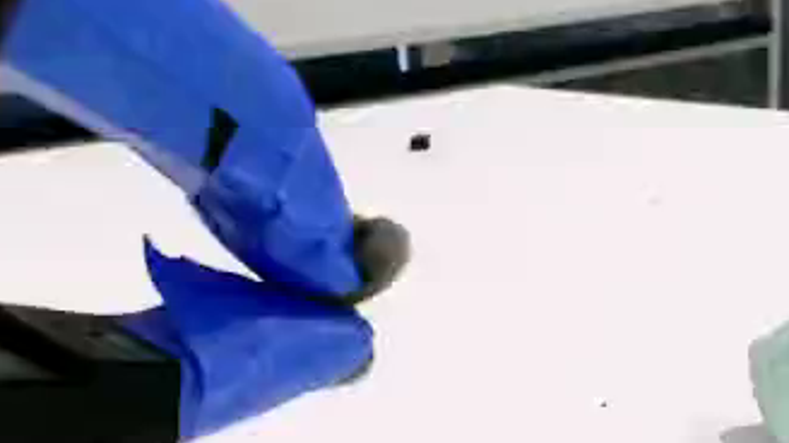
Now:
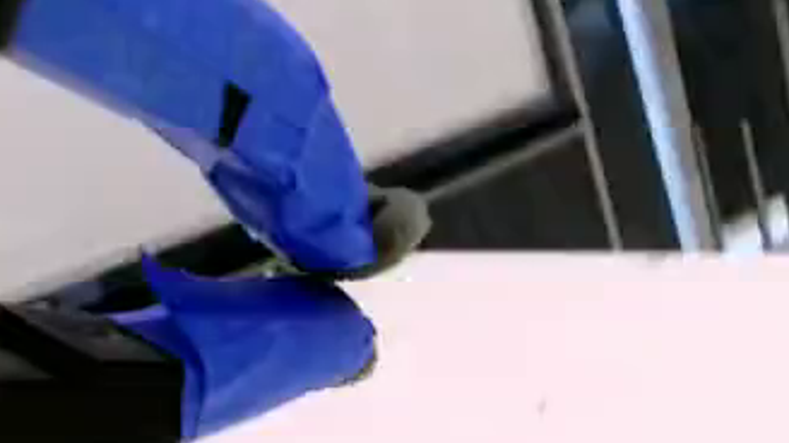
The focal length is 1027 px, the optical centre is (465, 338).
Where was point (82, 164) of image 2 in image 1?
out of view
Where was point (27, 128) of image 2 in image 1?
out of view
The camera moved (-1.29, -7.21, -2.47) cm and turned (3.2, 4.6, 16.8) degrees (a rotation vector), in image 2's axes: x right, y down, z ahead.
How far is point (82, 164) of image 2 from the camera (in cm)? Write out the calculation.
Match in image 1: out of view, so can't triangulate
Depth by eye ≈ 83.7 cm
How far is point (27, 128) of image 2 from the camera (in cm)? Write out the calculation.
Match in image 1: out of view, so can't triangulate
Depth by eye ≈ 81.3 cm
